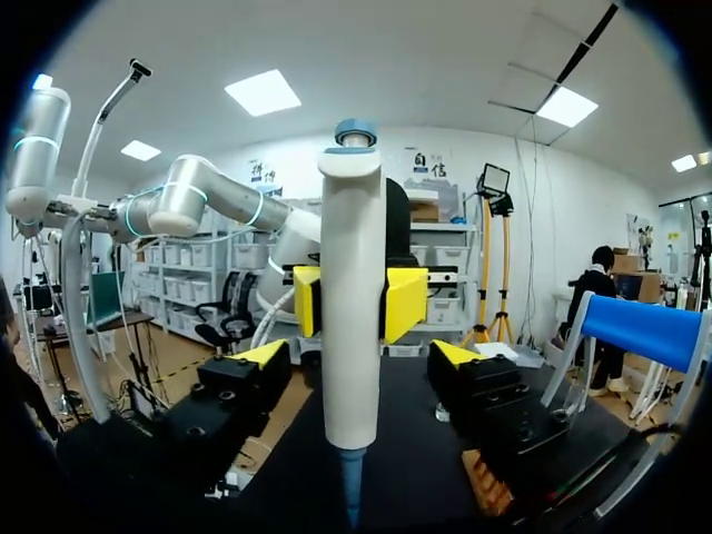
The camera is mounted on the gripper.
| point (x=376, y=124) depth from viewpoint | 239 cm |
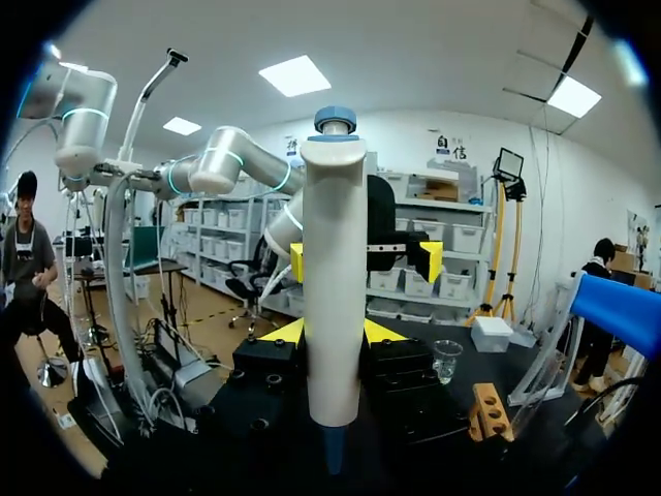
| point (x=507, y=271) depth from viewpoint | 181 cm |
